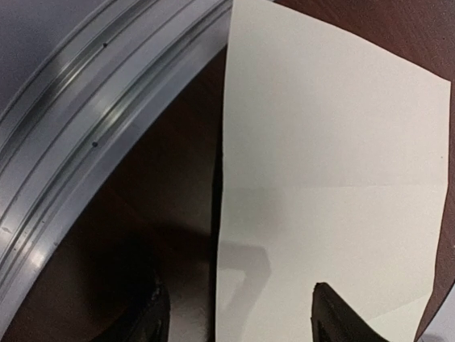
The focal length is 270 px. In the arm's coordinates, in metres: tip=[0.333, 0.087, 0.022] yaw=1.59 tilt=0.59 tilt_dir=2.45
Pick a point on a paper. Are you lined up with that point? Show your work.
Paper: at (336, 124)
Spot straight below the gripper: (225, 281)
Gap right in the image ≈ 0.057 m
Gap up in the image ≈ 0.069 m
Image right, in the arm's axes = (cos(yaw), sin(yaw)) = (cos(1.59), sin(1.59)) = (-0.019, 1.000)
Image up, in the arm's axes = (-sin(yaw), cos(yaw)) = (-1.000, -0.019)
Move = gap right × image right + gap up × image up = 0.057 × (-0.019, 1.000) + 0.069 × (-1.000, -0.019) = (-0.070, 0.056) m
Target = tip + move = (0.333, 0.087) + (-0.070, 0.056) = (0.263, 0.143) m
Length of the move = √((-0.070)² + 0.056²) = 0.090 m
Lined up (within 0.02 m)? 0.090 ≥ 0.02, so no
